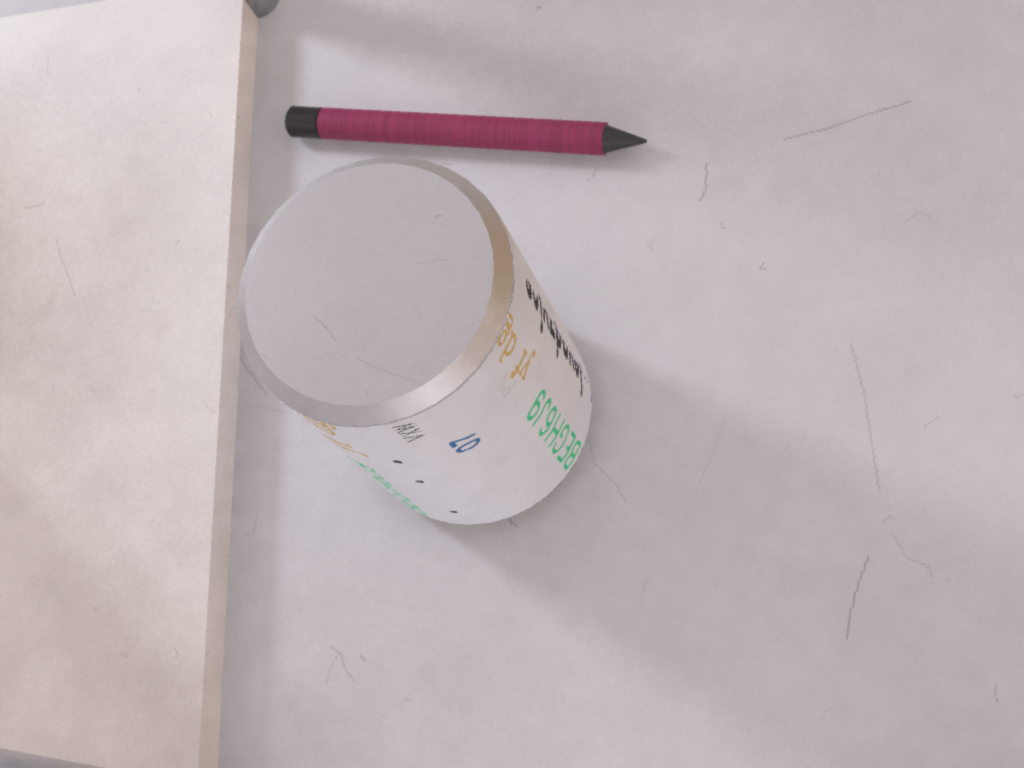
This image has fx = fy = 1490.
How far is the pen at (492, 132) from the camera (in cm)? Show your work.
True size ≈ 12.7 cm
Edges: (285, 120), (646, 141)
Size in the image = √((646 − 285)² + (141 − 120)²) = 362 px
Distance from the camera = focal length × true size ÷ size in the image = 1490 × 12.7 ÷ 362 = 52.3 cm
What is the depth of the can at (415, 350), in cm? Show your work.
True size ≈ 7.1 cm
Edges: (336, 446), (510, 236)
Size in the image = √((510 − 336)² + (446 − 236)²) = 273 px
Distance from the camera = focal length × true size ÷ size in the image = 1490 × 7.1 ÷ 273 = 38.8 cm
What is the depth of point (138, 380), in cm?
49.6
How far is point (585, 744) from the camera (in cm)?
43.5
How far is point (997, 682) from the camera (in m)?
0.413
